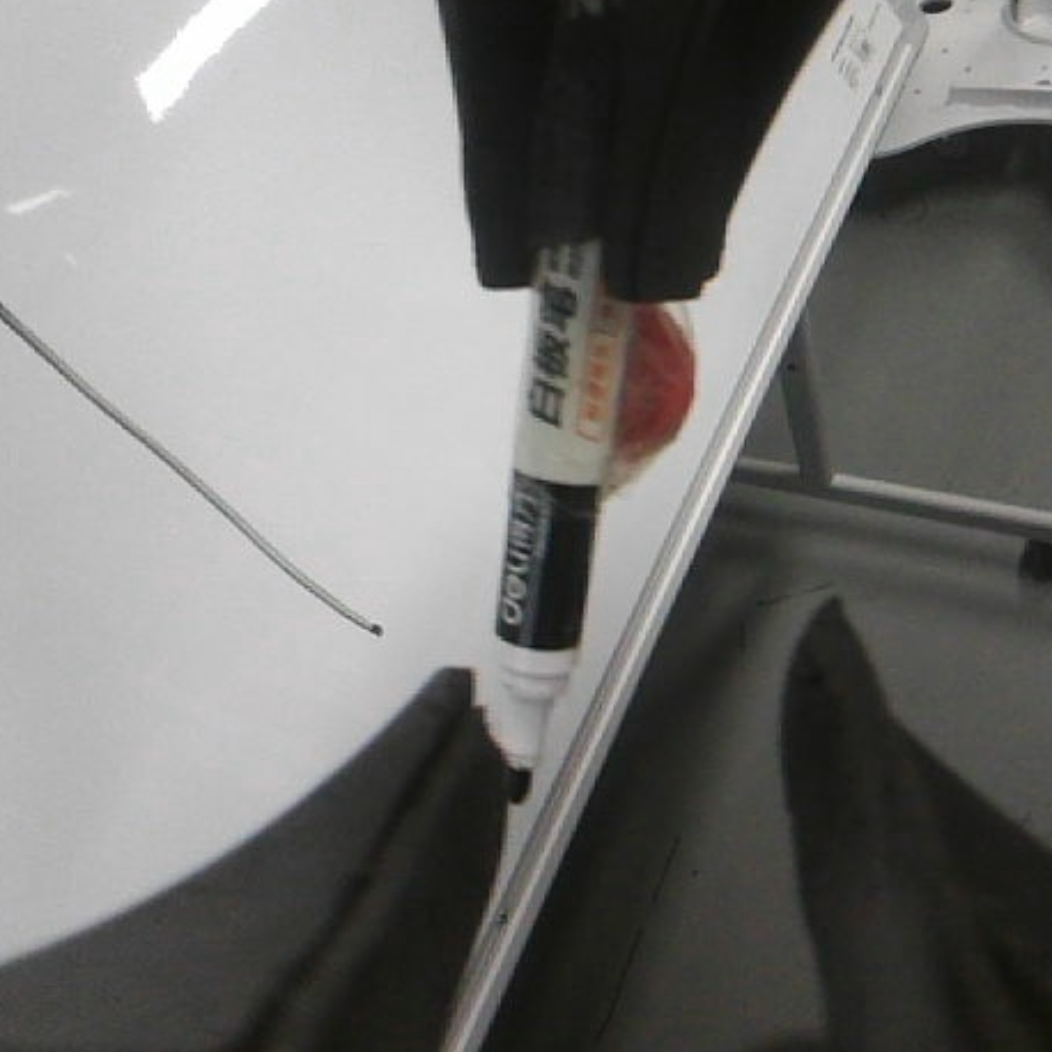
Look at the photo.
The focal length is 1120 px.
the marker at (582, 322) est. width - 1.3 centimeters.
camera depth of the marker at (582, 322) - 15.3 centimeters.
